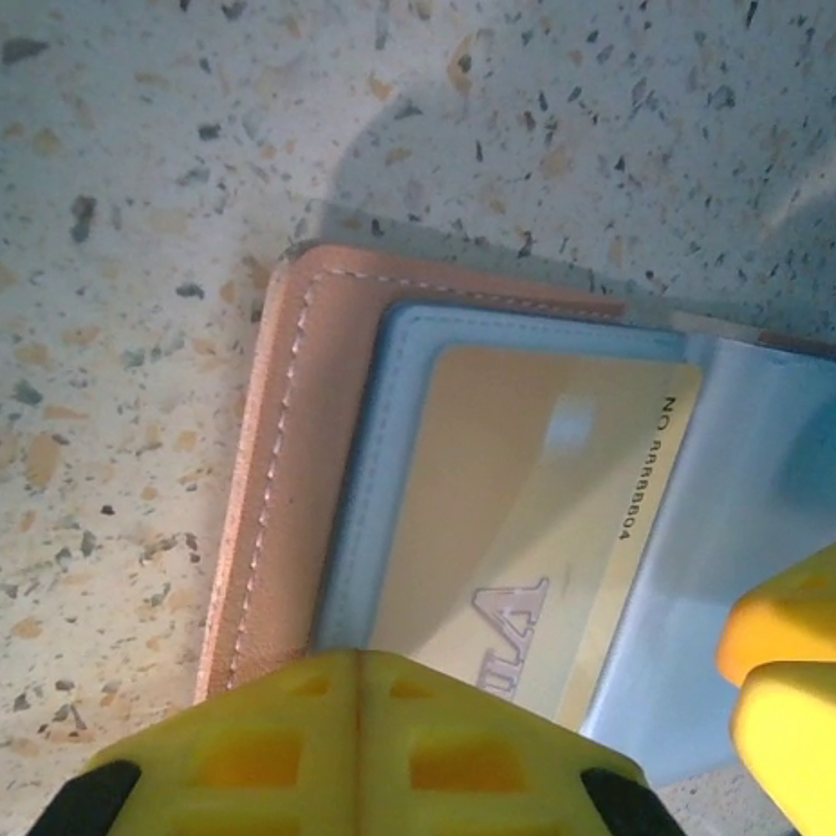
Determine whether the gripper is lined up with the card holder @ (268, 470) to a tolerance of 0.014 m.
no

